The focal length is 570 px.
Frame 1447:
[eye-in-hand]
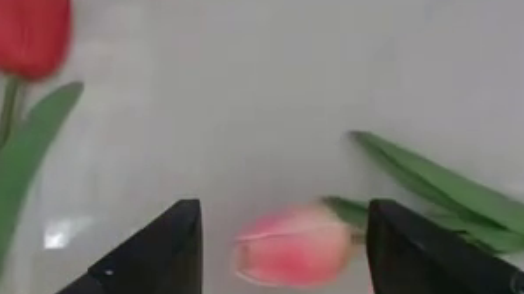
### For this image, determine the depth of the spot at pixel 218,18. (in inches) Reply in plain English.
The z-distance from the camera to the spot at pixel 218,18 is 10.0 in.

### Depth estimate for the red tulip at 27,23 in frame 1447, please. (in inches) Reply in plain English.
The red tulip at 27,23 in frame 1447 sits 8.5 in from the camera.

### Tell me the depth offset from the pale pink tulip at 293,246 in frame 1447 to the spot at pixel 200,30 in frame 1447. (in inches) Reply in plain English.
The extra depth of the spot at pixel 200,30 in frame 1447 over the pale pink tulip at 293,246 in frame 1447 is 1.4 in.

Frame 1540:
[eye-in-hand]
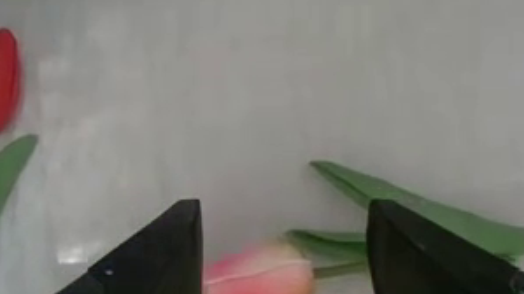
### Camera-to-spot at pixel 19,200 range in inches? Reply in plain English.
As far as I can tell, the spot at pixel 19,200 is 9.1 in from the camera.

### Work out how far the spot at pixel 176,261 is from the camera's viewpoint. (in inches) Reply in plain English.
Seen from the camera, the spot at pixel 176,261 lies at a depth of 3.1 in.

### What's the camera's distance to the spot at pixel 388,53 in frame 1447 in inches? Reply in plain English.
The camera is separated from the spot at pixel 388,53 in frame 1447 by 10.6 in.

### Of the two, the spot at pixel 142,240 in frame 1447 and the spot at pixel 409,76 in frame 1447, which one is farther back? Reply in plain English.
Depth comparison of the spot at pixel 142,240 in frame 1447 and the spot at pixel 409,76 in frame 1447: the farther is the spot at pixel 409,76 in frame 1447.

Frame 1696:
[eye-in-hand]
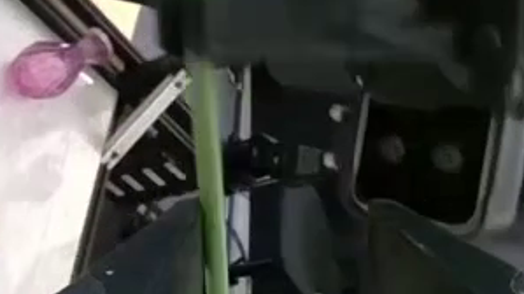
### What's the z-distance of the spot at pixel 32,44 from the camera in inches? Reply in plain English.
The spot at pixel 32,44 appears at a camera distance of 23.0 in.

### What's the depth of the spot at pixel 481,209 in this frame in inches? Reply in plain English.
The camera depth at the spot at pixel 481,209 is 6.9 in.

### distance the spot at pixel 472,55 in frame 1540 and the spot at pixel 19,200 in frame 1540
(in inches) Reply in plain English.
Measured in 3D, the distance from the spot at pixel 472,55 in frame 1540 to the spot at pixel 19,200 in frame 1540 is 8.6 in.

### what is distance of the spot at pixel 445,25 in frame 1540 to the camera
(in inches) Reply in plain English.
The estimated depth of the spot at pixel 445,25 in frame 1540 from the camera is 11.0 in.

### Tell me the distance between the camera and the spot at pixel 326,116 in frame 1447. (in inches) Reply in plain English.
Relative to the camera, the spot at pixel 326,116 in frame 1447 sits at a depth of 10.1 in.

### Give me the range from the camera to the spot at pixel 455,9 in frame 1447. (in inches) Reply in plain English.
Seen from the camera, the spot at pixel 455,9 in frame 1447 lies at a depth of 11.0 in.

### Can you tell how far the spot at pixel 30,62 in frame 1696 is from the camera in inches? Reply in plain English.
The estimated depth of the spot at pixel 30,62 in frame 1696 from the camera is 22.4 in.

